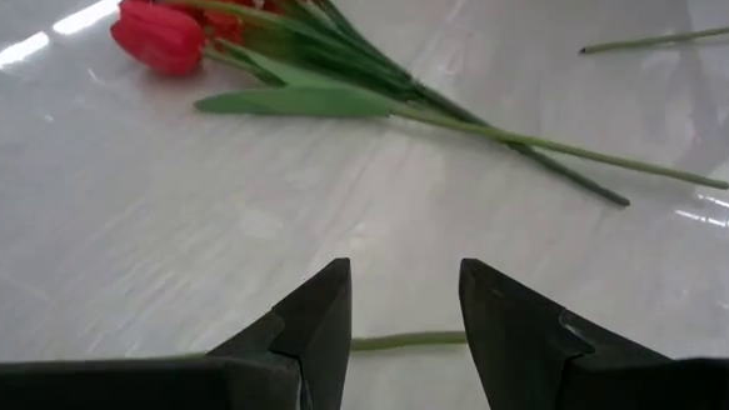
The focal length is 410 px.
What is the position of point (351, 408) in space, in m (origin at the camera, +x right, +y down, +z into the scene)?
(-0.004, 0.068, 0.134)

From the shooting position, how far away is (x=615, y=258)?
18.2 centimetres

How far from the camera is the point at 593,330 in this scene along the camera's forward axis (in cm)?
6.6

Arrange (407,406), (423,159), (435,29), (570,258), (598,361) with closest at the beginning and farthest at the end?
(598,361) < (407,406) < (570,258) < (423,159) < (435,29)

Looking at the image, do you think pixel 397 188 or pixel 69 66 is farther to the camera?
pixel 69 66

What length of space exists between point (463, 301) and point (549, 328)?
37 millimetres

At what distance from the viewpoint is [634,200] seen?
0.206 m

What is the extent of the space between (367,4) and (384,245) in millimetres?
217

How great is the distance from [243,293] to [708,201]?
0.238m

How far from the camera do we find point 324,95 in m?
0.217

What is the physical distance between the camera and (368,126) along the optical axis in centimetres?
22.1

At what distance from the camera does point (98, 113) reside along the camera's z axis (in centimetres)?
20.9

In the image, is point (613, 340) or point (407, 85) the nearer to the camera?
point (613, 340)

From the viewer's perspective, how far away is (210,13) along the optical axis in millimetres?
235

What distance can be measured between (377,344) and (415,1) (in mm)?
275

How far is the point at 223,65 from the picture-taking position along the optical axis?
24.2 centimetres

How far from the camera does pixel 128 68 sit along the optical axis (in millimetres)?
234

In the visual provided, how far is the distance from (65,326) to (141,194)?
62mm

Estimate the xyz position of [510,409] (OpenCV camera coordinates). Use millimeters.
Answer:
(28, 39, 76)

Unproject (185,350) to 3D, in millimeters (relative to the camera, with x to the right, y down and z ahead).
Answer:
(-62, 51, 140)

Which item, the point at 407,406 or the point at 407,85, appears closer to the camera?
the point at 407,406

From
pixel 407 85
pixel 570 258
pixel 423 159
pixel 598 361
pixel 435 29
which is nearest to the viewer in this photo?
pixel 598 361

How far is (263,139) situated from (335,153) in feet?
0.124
